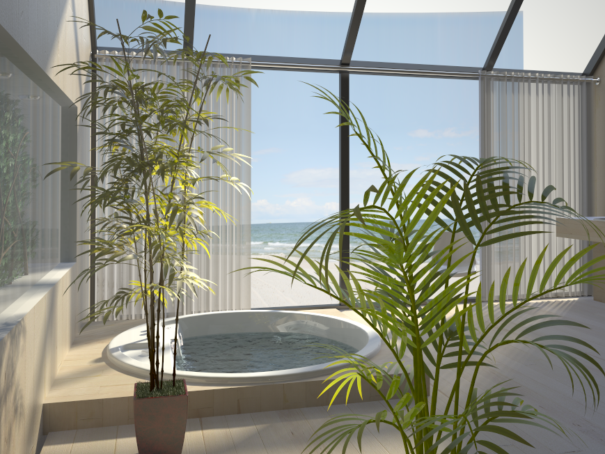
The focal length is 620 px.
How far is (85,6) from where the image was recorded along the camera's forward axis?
4.25 metres

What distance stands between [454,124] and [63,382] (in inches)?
550

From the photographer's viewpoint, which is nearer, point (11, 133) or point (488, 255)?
point (11, 133)

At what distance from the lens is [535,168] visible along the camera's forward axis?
18.4 ft

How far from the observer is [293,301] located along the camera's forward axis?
15842 mm

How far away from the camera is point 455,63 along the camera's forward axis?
15507mm

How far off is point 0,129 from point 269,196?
13.5m

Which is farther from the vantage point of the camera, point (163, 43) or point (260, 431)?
point (260, 431)

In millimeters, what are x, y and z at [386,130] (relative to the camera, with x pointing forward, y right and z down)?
(15691, 2153, -2481)

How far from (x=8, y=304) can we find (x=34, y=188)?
0.65 metres

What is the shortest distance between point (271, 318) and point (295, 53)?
12.0 meters

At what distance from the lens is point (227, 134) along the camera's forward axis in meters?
4.92

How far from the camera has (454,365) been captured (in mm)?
1718

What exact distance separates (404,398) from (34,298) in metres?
1.85

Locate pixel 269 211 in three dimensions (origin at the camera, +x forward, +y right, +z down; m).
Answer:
(15.59, -0.82, -0.40)

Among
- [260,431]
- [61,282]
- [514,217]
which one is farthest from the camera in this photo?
[61,282]

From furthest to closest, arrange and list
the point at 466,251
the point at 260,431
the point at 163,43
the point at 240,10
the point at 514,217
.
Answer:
1. the point at 240,10
2. the point at 466,251
3. the point at 260,431
4. the point at 163,43
5. the point at 514,217

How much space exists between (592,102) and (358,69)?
7.67ft

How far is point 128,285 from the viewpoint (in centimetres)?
487

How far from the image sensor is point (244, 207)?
16.5 ft

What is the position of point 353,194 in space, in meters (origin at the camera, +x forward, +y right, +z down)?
(15.78, 1.31, -0.83)

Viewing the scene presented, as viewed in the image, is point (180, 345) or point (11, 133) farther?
point (180, 345)

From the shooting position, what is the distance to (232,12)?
15.1m
